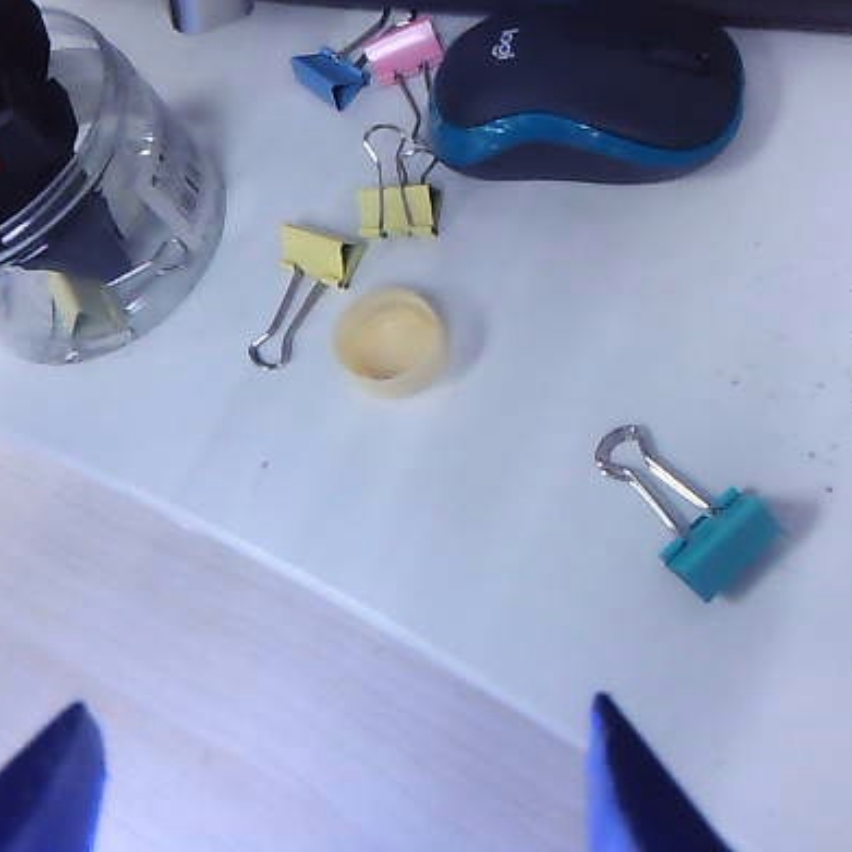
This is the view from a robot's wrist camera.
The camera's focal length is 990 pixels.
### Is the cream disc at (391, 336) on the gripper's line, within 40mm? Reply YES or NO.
NO

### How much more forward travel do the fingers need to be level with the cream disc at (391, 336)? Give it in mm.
192

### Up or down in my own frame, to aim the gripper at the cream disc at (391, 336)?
down

